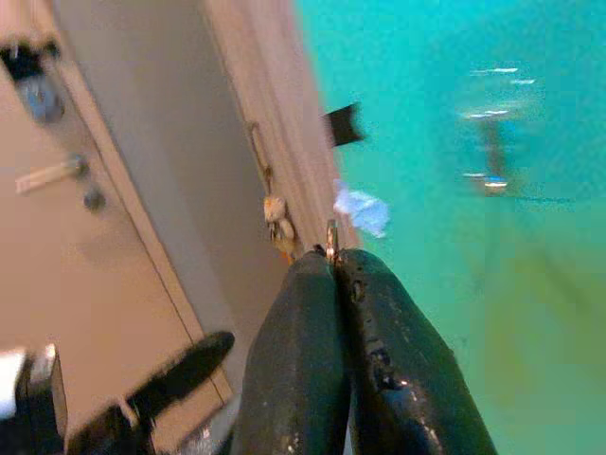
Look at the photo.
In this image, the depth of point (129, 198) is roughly 84.0 centimeters.
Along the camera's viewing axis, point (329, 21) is 16.7 centimeters out.
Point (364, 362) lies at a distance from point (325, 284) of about 1.7 centimeters.
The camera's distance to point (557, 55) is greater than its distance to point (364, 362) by 3.9 centimeters.
